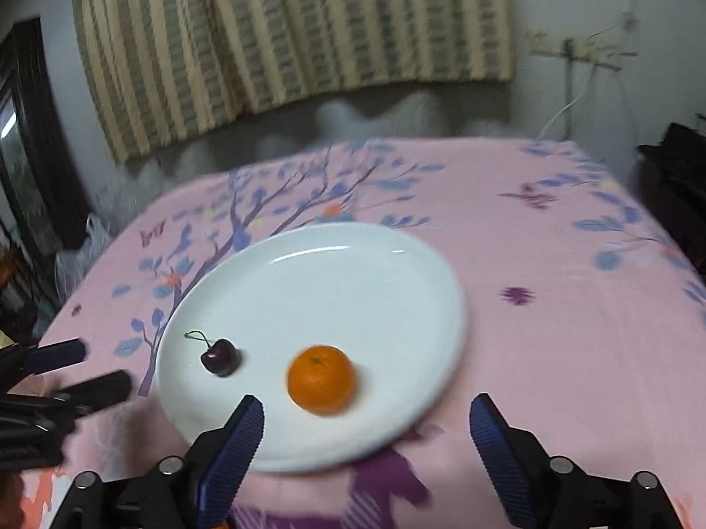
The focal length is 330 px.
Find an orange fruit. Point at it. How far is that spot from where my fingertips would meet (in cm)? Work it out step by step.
Where the fingertips would meet: pixel (370, 403), depth ≈ 12.9 cm
Orange fruit: pixel (322, 377), depth ≈ 20.0 cm
Ahead = object depth - fingertip depth = 20.0 - 12.9 = 7.1 cm
Right of the fingertips ≈ -2.9 cm
Down from the fingertips ≈ 0.3 cm
Distance = √(ahead² + right² + down²) = √(7.1² + (-2.9)² + 0.3²) = 7.7 cm
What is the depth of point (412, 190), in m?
0.43
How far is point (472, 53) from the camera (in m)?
0.63
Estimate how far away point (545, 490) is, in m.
0.07
